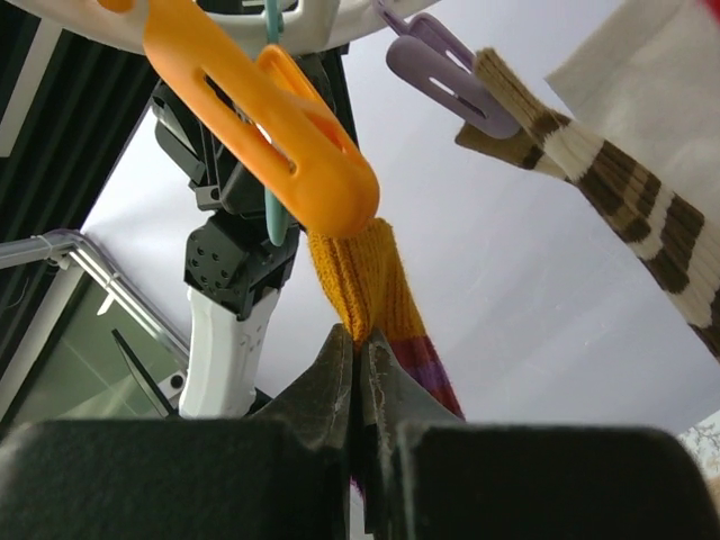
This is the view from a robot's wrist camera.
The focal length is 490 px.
- point 633,270–point 65,199 distance (mm): 2811
- point 698,455 depth from viewpoint (mm): 565
- closest between point 213,380 and point 123,172: point 213,380
- distance camera to point 107,100 (mm): 2403
